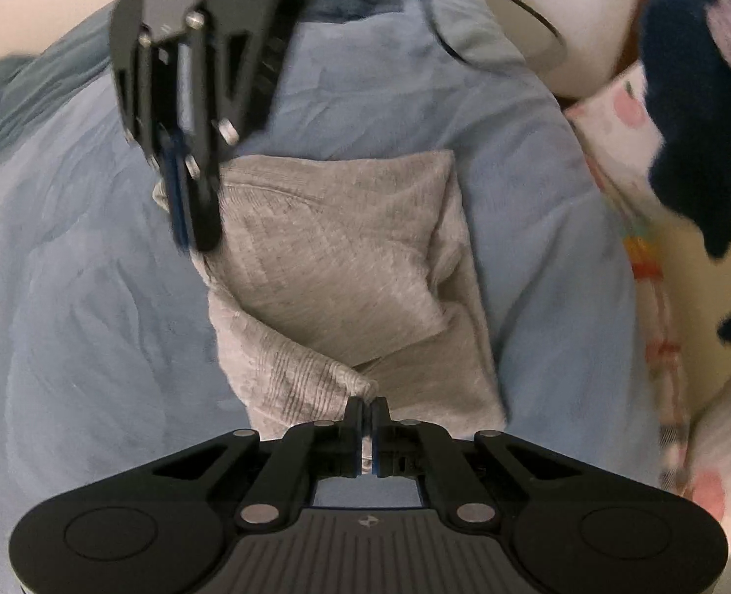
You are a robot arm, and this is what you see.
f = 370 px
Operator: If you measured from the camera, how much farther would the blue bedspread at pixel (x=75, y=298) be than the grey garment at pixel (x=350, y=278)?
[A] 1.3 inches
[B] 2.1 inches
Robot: A
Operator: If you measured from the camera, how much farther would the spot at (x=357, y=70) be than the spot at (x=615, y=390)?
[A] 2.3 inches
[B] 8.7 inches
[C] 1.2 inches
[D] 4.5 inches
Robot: D
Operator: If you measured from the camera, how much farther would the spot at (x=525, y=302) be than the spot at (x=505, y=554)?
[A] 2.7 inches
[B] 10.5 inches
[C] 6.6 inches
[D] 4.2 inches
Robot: C
